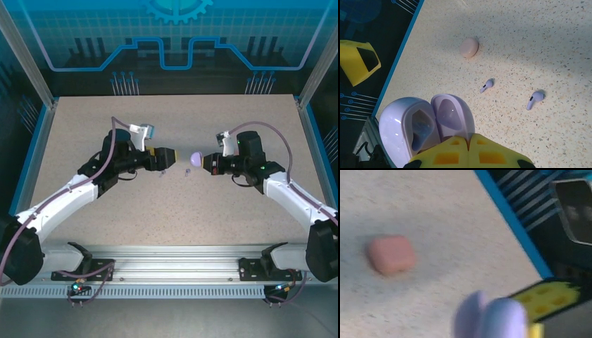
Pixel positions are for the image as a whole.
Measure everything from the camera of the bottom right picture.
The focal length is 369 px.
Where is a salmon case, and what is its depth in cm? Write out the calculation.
Location: (392, 255)
Edges: (384, 236), (396, 274)
Apparent size = √((396 − 384)² + (274 − 236)²) = 40 px
Actual size ≈ 4.6 cm
Depth = focal length × actual size ÷ apparent size = 369 × 4.6 ÷ 40 = 42.4 cm
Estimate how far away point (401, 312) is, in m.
0.42
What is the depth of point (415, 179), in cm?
56.5
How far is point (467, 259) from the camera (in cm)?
55.1
